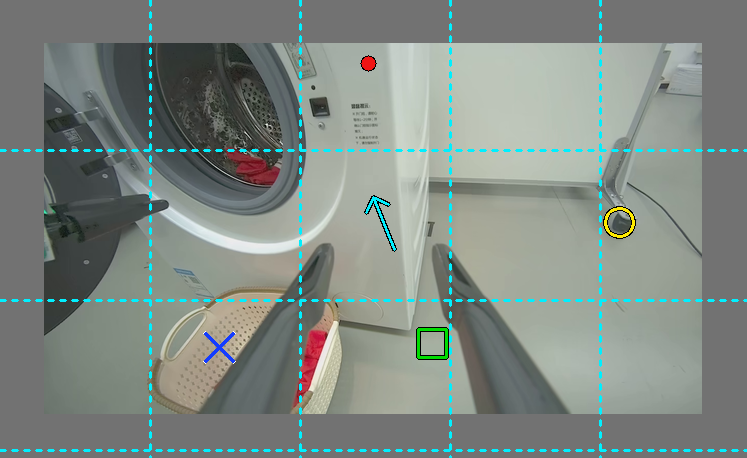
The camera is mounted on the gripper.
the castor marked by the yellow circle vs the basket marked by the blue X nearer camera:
basket
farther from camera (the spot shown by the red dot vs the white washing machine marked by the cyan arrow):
white washing machine marked by the cyan arrow
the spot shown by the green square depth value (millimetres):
531
